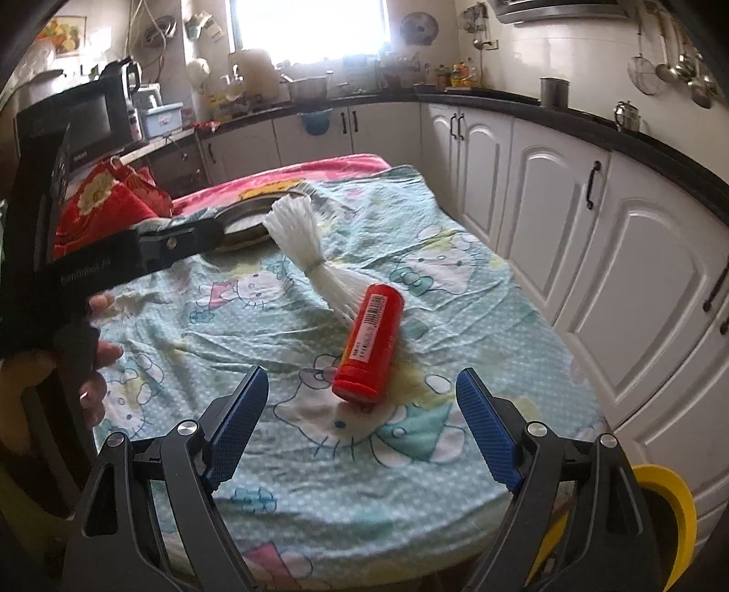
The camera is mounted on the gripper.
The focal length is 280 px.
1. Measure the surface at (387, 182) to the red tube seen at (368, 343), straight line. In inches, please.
A string stretched from the surface at (387, 182) to the red tube seen at (368, 343) would measure 15.3 in.
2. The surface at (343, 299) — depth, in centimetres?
From the viewpoint of this photo, the surface at (343, 299) is 23.6 cm away.
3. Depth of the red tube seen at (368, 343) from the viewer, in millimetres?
From the lens, the red tube seen at (368, 343) is about 187 mm away.
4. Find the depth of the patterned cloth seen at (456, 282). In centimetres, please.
Measured from the camera, the patterned cloth seen at (456, 282) is 26.9 cm away.
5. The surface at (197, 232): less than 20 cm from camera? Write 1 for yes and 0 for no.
1
